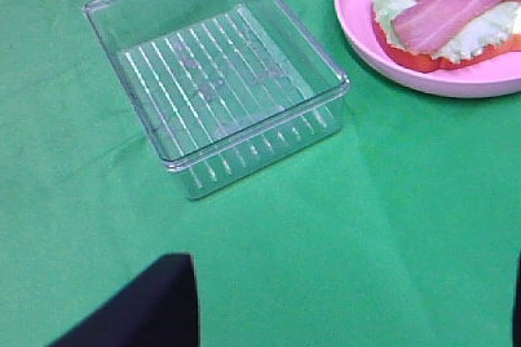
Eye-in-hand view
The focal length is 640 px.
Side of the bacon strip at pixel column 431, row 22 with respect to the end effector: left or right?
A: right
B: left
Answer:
A
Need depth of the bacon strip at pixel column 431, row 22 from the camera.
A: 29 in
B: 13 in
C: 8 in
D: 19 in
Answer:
D
